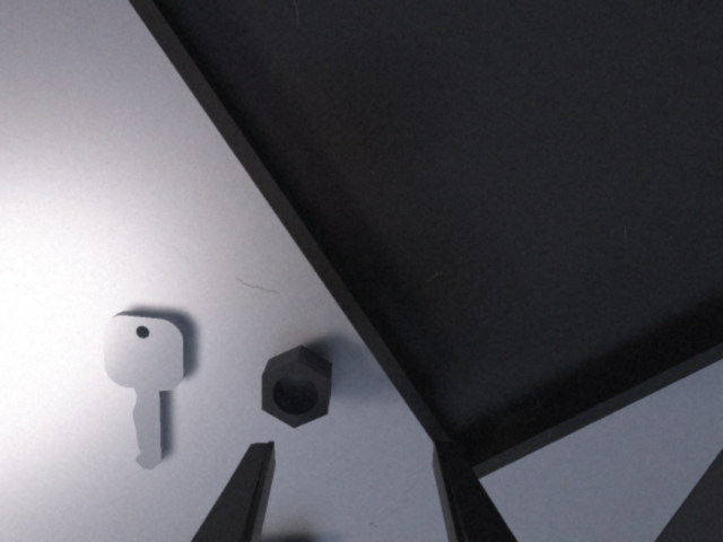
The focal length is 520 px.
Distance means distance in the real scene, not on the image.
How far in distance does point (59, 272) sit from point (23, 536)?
100 mm

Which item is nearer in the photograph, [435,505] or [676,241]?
[676,241]

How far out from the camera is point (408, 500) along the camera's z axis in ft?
0.554

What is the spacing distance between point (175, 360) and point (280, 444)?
43 millimetres

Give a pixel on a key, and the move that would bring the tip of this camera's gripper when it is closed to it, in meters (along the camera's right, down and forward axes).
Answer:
(146, 370), offset (-0.062, -0.020, 0.011)

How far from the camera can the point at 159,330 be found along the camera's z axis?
0.489 ft

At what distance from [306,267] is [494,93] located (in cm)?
6.7

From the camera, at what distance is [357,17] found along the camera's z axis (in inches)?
4.89

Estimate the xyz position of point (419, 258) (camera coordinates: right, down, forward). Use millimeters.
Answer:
(16, -4, 141)

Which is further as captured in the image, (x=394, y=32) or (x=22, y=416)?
(x=22, y=416)

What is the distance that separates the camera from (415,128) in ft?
0.431

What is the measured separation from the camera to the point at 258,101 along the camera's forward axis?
130mm

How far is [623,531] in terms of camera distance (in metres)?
0.170

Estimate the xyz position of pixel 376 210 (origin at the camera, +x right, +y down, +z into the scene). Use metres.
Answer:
(0.004, -0.016, 0.138)

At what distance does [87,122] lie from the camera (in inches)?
5.35

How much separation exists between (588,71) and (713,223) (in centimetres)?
5.3

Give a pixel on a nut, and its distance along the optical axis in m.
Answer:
(289, 402), 0.154 m

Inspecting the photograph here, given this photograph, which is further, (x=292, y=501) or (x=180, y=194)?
(x=292, y=501)

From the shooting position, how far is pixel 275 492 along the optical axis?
0.169m
